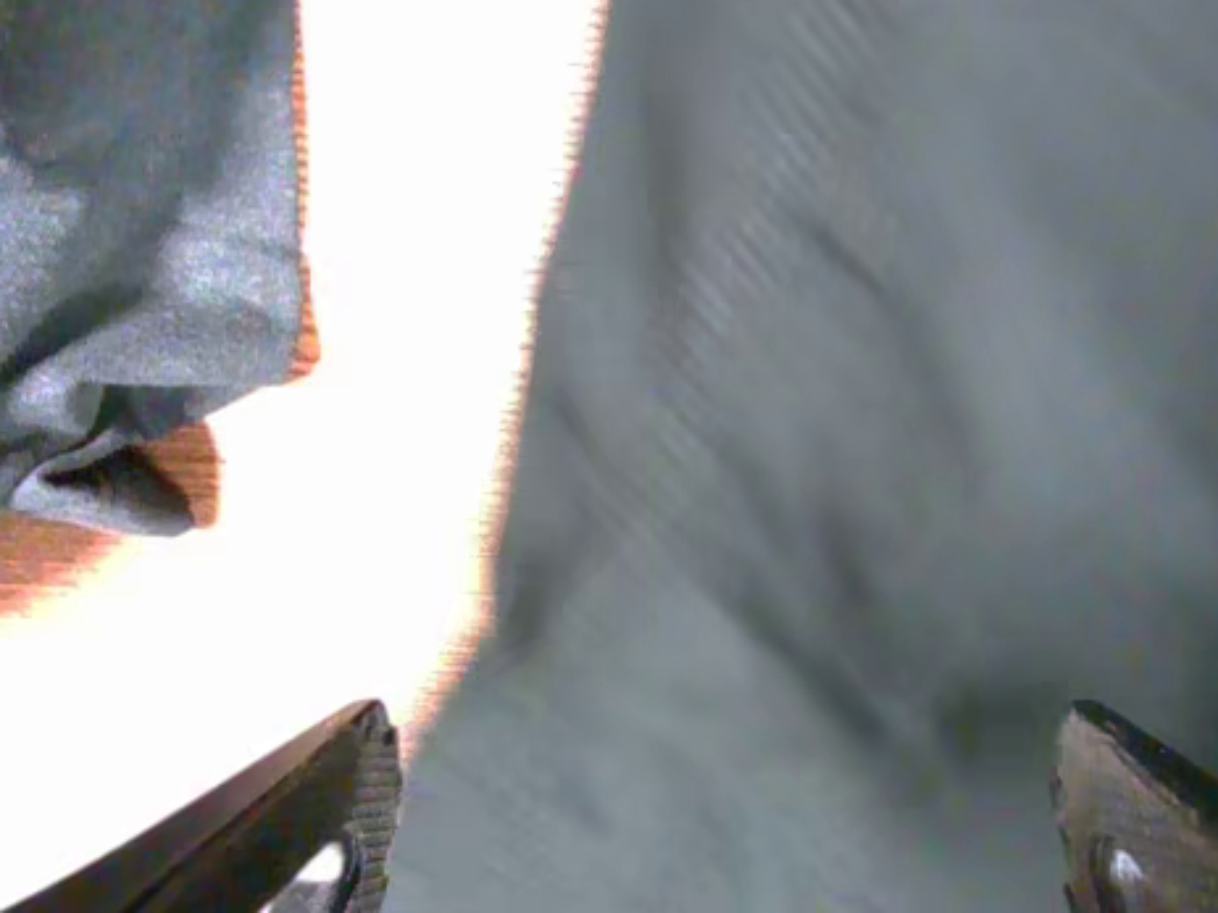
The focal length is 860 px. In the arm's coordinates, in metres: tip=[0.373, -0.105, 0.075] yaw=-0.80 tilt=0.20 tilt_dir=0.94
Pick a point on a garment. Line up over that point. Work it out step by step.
Garment: pixel (1050, 390)
Going straight down, the gripper lands at: (743, 496)
Offset right in the picture ≈ 0.061 m
Offset up in the picture ≈ 0.023 m
Picture right, in the arm's axes = (cos(yaw), sin(yaw)) = (cos(-0.80), sin(-0.80)) = (0.697, -0.717)
Picture up, in the arm's axes = (-sin(yaw), cos(yaw)) = (0.717, 0.697)
Move = offset right · picture right + offset up · picture up = 0.061 · (0.697, -0.717) + 0.023 · (0.717, 0.697) = (0.059, -0.028) m
Goal = tip + move = (0.373, -0.105) + (0.059, -0.028) = (0.432, -0.133) m
Length of the move = √(0.059² + (-0.028)²) = 0.065 m
Lined up before moving (within 0.02 m)? 0.065 ≥ 0.02, so no
